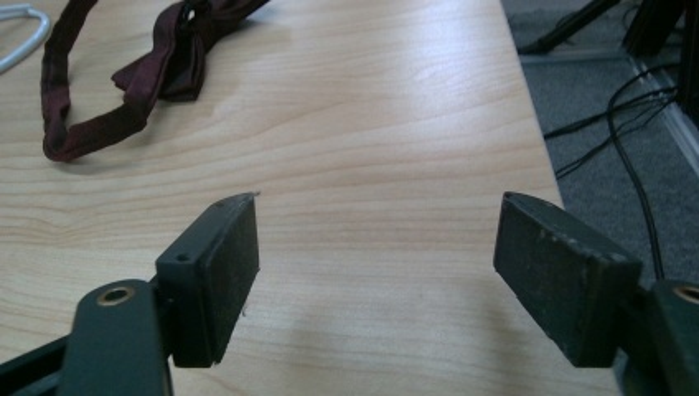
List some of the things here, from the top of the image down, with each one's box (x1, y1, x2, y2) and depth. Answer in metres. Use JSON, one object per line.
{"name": "dark maroon bow tie", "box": [41, 0, 269, 162], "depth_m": 0.218}
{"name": "black cable", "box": [607, 69, 664, 280], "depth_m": 0.730}
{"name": "black cable", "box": [544, 87, 674, 140], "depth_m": 0.946}

